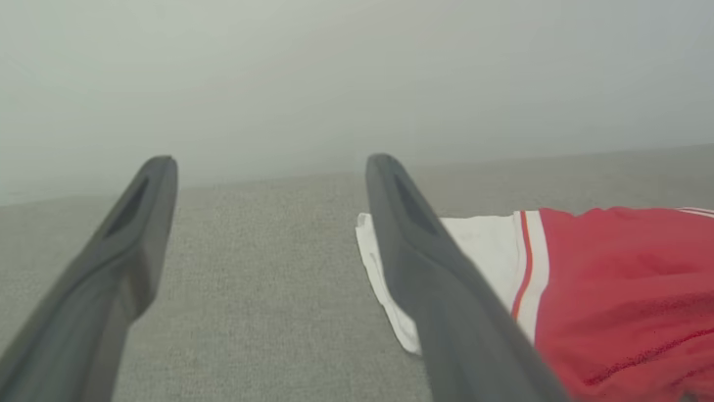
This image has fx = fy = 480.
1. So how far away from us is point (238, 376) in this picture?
263 millimeters.
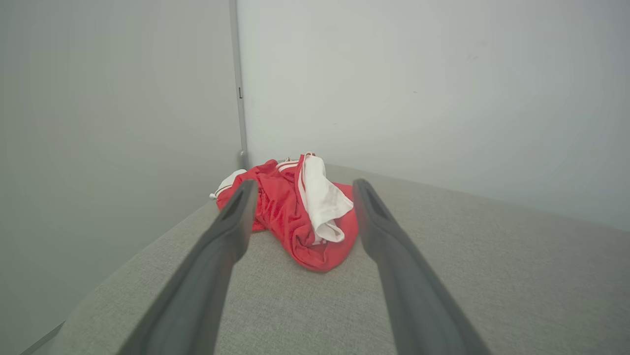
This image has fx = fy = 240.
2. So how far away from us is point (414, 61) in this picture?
593 millimeters.
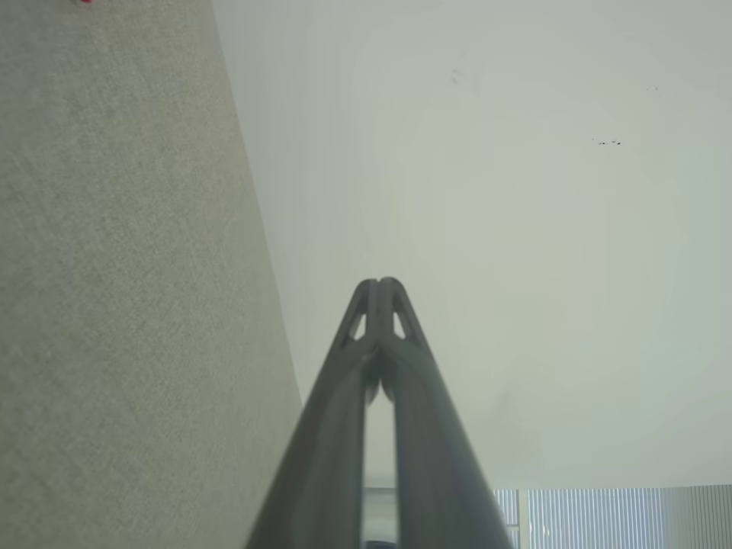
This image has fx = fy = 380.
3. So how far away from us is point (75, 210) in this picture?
165 millimeters.
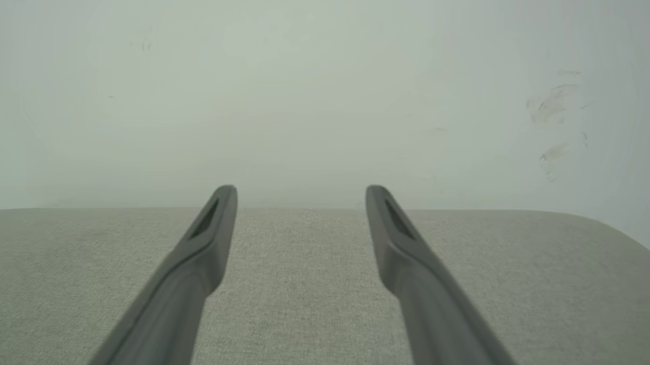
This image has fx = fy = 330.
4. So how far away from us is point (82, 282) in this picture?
327 millimeters.
